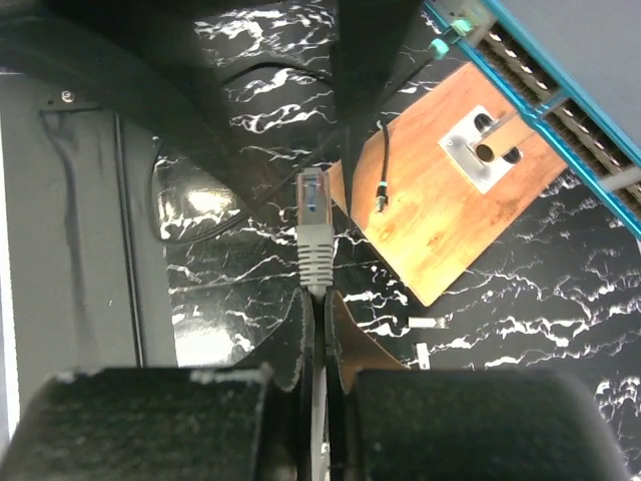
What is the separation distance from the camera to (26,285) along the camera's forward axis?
430mm

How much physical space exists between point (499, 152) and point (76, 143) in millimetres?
516

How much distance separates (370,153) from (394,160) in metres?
0.035

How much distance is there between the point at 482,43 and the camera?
258 mm

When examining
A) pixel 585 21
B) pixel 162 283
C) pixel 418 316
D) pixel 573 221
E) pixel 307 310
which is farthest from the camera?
pixel 573 221

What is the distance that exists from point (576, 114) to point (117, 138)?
479 mm

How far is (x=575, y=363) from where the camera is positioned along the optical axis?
557mm

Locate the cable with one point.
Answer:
[316,326]

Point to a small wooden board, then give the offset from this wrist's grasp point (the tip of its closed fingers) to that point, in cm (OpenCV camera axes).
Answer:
[471, 190], offset (21.0, -9.6, 40.6)

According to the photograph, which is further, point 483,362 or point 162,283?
point 483,362

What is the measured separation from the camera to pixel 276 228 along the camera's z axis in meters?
0.502

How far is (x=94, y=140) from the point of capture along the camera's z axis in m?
0.473

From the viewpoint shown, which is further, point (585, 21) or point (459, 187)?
point (459, 187)

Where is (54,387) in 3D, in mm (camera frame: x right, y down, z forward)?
(-23, 12, 33)

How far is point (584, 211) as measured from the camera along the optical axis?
60.6cm

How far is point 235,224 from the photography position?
0.492 metres

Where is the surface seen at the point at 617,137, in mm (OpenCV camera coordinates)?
(174, -64, 230)

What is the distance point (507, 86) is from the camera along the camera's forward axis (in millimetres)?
265

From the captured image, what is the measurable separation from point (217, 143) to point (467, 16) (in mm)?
229
